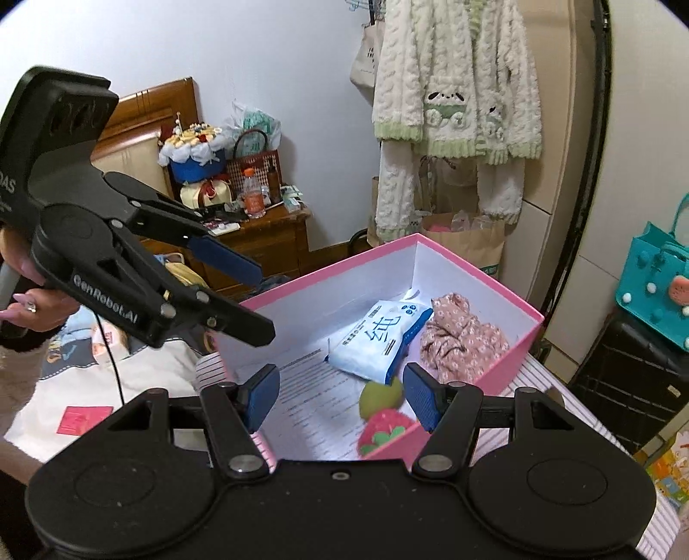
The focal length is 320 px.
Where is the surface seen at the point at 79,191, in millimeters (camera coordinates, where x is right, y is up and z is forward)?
(-143, 59, 126)

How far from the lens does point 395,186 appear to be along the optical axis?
2.994 ft

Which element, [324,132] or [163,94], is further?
[324,132]

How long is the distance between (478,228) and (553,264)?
0.414 meters

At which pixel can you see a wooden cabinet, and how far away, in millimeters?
[259,245], 1071 millimeters

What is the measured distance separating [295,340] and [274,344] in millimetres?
30

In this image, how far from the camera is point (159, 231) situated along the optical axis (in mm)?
187

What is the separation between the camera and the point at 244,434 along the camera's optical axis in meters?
0.069

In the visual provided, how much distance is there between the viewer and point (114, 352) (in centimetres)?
68.2

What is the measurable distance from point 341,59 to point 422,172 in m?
0.640

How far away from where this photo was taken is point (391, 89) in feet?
2.253

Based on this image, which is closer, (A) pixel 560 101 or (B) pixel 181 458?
(B) pixel 181 458

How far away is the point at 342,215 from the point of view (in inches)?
62.16

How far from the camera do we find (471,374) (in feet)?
0.890

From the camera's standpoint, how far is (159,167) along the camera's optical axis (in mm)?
968

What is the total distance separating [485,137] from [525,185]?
34.6 cm

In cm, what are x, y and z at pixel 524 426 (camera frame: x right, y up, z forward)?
(4.5, -3.1, 6.4)

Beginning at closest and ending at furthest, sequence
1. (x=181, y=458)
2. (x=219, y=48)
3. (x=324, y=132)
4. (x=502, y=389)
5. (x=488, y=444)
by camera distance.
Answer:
(x=181, y=458)
(x=488, y=444)
(x=502, y=389)
(x=219, y=48)
(x=324, y=132)
